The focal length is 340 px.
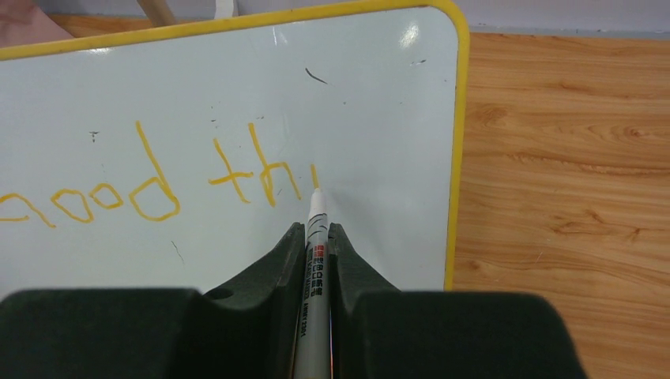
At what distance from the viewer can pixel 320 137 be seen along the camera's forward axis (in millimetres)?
195

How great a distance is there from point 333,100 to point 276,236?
9.9 centimetres

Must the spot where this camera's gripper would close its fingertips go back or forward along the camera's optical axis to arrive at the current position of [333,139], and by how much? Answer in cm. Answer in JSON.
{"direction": "forward", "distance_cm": 4.6}

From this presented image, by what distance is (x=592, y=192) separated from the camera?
1.187 feet

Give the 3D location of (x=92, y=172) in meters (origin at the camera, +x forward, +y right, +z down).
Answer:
(0.208, -0.148, -0.009)

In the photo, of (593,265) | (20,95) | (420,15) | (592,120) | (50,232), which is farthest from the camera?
(592,120)

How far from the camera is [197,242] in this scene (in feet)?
0.76

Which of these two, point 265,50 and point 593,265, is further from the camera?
point 593,265

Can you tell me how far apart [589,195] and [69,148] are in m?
0.46

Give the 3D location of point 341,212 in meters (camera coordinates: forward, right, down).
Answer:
(0.216, 0.006, 0.016)

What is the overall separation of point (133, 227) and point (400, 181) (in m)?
0.18

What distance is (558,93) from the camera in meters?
0.42

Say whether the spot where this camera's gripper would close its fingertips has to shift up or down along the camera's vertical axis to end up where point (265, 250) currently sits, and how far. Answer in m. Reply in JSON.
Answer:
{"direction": "down", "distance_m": 0.024}

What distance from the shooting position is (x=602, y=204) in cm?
35.5

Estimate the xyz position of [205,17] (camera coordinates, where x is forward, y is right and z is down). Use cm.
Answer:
(55.0, -20.6, -27.8)

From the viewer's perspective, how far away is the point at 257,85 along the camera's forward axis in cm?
18.2

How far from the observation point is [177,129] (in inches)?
7.66

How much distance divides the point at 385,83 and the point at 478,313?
0.16m

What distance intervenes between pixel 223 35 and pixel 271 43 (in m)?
0.03

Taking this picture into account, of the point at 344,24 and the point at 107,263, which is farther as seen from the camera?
the point at 107,263

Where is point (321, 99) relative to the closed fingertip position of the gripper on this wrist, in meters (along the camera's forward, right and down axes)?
(0.036, 0.000, -0.067)

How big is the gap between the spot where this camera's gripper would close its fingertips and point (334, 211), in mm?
68

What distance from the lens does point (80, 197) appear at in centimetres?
21.6

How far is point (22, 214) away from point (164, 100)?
0.14 meters

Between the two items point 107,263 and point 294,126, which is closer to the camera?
point 294,126

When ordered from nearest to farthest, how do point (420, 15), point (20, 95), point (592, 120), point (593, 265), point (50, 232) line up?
1. point (420, 15)
2. point (20, 95)
3. point (50, 232)
4. point (593, 265)
5. point (592, 120)

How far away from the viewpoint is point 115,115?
191mm
